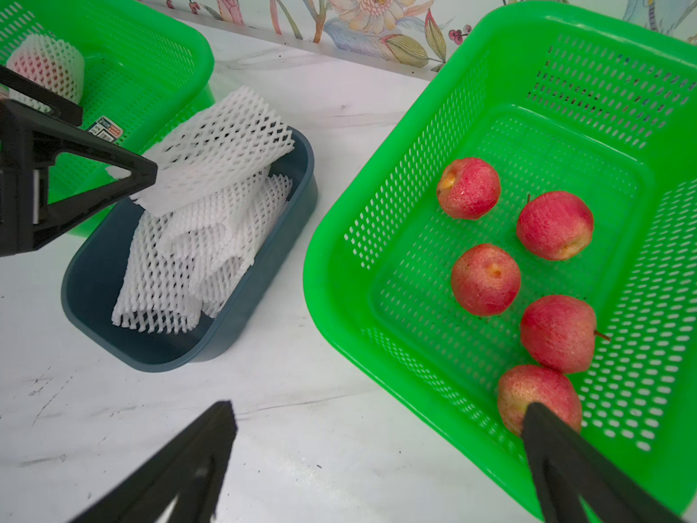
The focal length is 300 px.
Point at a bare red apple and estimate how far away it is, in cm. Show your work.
Position in the image: (486, 272)
Edges: (460, 305), (510, 256)
Size in pixels = √((510 - 460)² + (305 - 256)²) = 70 px
Real size ≈ 5.8 cm
Depth = focal length × real size / size in pixels = 300 × 5.8 / 70 = 24.9 cm
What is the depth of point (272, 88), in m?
0.426
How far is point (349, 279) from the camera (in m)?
0.268
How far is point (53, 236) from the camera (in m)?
0.163
